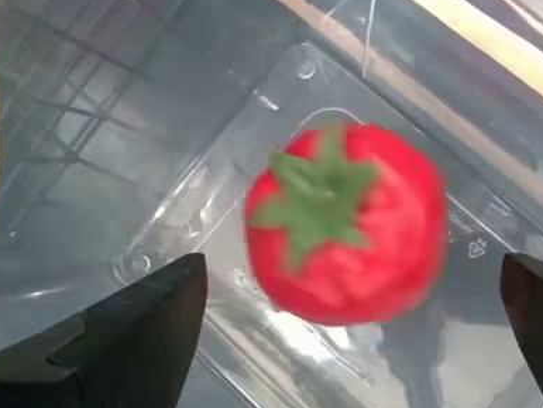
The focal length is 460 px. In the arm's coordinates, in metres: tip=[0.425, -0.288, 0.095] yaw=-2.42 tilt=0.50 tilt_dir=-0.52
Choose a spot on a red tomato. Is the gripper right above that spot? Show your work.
Red tomato: at (346, 225)
Where the gripper would land: (373, 274)
Offset right in the image ≈ -0.007 m
Offset up in the image ≈ 0.014 m
Image right, in the arm's axes = (cos(yaw), sin(yaw)) = (cos(-2.42), sin(-2.42)) = (-0.751, -0.661)
Image up, in the arm's axes = (-sin(yaw), cos(yaw)) = (0.661, -0.751)
Move = offset right · image right + offset up · image up = -0.007 · (-0.751, -0.661) + 0.014 · (0.661, -0.751) = (0.015, -0.006) m
New position = tip + move = (0.425, -0.288) + (0.015, -0.006) = (0.440, -0.294) m
Length of the move = √(0.015² + (-0.006)²) = 0.016 m
Lined up (within 0.02 m)? 0.016 < 0.02, so yes
